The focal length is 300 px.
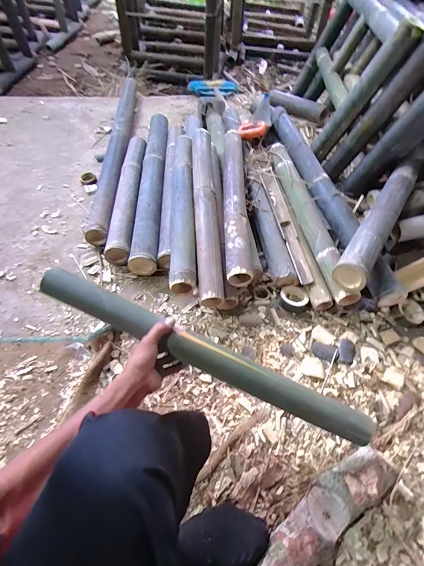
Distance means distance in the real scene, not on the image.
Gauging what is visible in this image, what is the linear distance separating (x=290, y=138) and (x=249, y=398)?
0.936 m

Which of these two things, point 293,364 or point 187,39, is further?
point 187,39

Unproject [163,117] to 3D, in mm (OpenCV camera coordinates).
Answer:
(-209, -711, 1306)

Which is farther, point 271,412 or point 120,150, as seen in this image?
point 120,150

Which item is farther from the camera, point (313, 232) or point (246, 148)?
point (246, 148)

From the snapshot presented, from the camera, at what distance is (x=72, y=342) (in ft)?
2.486

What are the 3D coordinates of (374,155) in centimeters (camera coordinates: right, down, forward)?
(54.2, -42.4, 101.4)

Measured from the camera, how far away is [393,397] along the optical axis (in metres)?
0.700

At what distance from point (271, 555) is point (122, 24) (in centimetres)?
268.1

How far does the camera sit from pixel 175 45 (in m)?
2.226

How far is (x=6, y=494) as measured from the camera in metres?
0.337

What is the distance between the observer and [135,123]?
134.8 centimetres

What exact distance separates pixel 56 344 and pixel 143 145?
2.672 ft

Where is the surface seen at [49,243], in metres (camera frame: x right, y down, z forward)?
(-0.499, -0.121, 0.933)

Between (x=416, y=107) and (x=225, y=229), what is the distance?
662 millimetres

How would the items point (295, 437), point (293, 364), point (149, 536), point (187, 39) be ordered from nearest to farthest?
point (149, 536) → point (295, 437) → point (293, 364) → point (187, 39)

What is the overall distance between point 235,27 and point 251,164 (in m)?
1.776

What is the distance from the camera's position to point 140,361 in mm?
512

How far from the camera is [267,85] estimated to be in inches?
83.91

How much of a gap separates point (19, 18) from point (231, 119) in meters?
1.897

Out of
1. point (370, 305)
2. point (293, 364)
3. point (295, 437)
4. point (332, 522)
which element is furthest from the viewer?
point (370, 305)

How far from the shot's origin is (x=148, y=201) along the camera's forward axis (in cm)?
99.7

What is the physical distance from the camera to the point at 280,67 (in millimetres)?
2231
